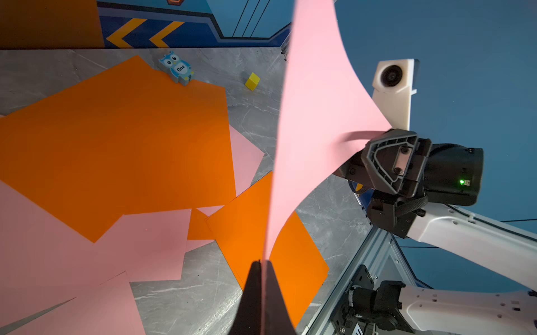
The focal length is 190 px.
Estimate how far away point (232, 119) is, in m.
0.494
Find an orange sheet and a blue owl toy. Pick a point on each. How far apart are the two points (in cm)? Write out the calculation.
Orange sheet: at (120, 147), depth ≈ 34.5 cm
Blue owl toy: at (179, 71), depth ≈ 43.6 cm
Offset in the image plane ≈ 18.6 cm
Depth offset = 43.6 - 34.5 = 9.1 cm
Straight-line distance = sqrt(offset in the image plane^2 + depth offset^2) = sqrt(18.6^2 + 9.1^2) = 20.7 cm
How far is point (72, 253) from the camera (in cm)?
27.4
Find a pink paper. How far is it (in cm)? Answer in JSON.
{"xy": [103, 312], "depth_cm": 27.3}
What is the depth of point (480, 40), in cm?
41.8
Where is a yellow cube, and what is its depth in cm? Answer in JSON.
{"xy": [252, 81], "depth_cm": 53.7}
